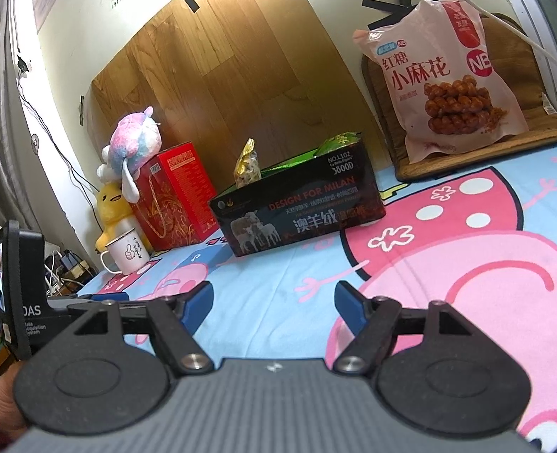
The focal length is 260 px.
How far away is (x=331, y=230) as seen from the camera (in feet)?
0.932

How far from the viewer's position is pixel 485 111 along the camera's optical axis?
249 mm

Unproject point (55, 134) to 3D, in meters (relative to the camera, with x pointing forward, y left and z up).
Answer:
(0.637, 0.784, 0.323)

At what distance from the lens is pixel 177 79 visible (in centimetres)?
48.4

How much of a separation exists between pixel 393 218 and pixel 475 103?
8.40 inches

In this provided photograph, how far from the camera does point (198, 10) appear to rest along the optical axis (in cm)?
39.1

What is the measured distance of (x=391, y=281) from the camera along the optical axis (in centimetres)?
17.2

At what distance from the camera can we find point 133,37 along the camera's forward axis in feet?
1.484

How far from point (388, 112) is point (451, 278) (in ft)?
1.144

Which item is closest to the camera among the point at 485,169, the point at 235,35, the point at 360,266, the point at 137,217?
the point at 360,266

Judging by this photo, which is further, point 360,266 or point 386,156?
point 386,156

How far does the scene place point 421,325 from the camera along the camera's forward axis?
82 millimetres

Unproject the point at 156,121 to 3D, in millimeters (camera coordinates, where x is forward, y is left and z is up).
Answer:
(554, 294, 253)

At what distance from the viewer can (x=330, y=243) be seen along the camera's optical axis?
262 mm

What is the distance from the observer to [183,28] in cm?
41.9

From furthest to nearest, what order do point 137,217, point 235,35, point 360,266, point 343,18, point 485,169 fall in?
1. point 137,217
2. point 235,35
3. point 343,18
4. point 485,169
5. point 360,266

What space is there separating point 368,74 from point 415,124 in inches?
5.08

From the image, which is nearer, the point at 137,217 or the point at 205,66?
the point at 205,66

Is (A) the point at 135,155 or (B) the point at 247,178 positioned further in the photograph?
(A) the point at 135,155

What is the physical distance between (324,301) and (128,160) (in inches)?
19.22

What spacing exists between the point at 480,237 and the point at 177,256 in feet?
1.546

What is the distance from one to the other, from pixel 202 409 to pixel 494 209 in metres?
0.242

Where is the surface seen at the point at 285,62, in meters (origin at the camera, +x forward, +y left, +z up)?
(0.397, -0.013, 0.284)
